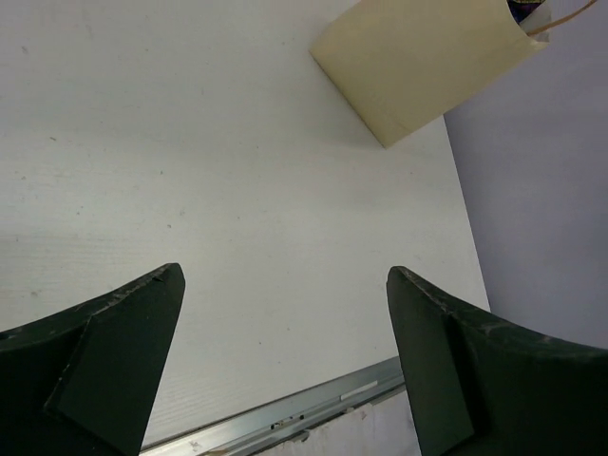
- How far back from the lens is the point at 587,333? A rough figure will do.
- 70 cm.
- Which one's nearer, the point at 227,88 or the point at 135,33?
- The point at 135,33.
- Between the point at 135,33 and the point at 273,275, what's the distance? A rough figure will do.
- 30 cm.
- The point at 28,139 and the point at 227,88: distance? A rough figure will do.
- 23 cm.
